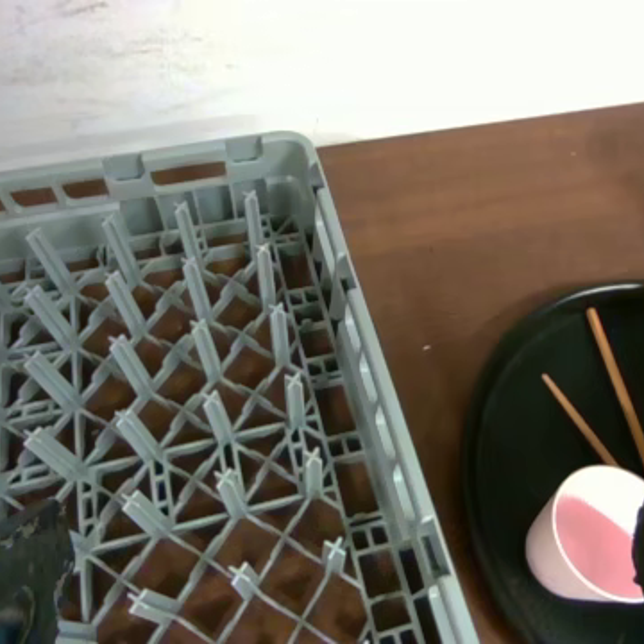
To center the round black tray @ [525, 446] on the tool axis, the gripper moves 0.130 metres to the right and 0.212 metres down.
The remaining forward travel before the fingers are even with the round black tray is 0.292 metres.
